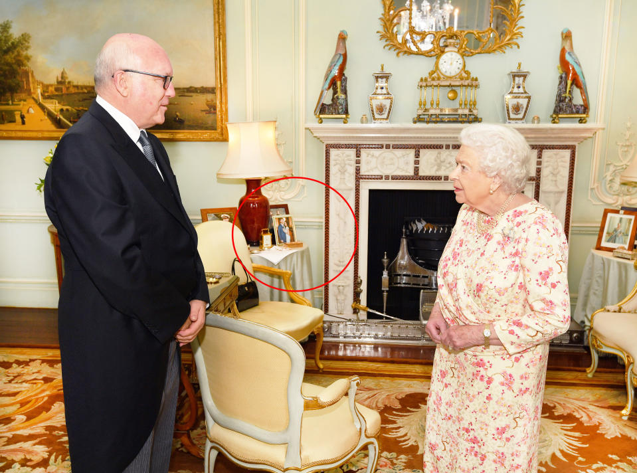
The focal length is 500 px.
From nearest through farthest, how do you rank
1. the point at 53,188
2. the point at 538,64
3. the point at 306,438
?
the point at 53,188 → the point at 306,438 → the point at 538,64

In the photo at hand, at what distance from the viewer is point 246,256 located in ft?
10.5

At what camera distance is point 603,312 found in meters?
3.04

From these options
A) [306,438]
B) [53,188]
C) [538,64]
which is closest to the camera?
[53,188]

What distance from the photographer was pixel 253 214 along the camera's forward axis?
3.73m

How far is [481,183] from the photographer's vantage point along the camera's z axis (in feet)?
4.91

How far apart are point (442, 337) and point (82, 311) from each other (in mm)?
1081

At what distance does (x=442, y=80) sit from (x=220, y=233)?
214 centimetres

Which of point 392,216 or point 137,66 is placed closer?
point 137,66

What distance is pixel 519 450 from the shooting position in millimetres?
1489

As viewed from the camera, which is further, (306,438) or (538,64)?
(538,64)

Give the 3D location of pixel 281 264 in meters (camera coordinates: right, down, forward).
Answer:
(-0.27, 0.20, 3.58)

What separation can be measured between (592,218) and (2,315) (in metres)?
5.04

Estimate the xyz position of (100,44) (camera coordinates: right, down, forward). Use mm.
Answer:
(-1794, -1578, 4109)

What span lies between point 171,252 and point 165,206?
142 millimetres

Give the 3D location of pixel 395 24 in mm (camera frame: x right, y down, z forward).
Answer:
(597, -1639, 3865)

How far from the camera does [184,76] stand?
4.08 metres

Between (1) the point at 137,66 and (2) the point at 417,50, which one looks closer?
(1) the point at 137,66

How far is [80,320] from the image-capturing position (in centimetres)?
139

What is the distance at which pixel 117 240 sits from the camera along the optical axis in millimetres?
1303

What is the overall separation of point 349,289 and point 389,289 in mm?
471

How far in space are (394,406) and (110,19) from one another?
3.68 metres

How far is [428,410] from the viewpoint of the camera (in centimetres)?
171
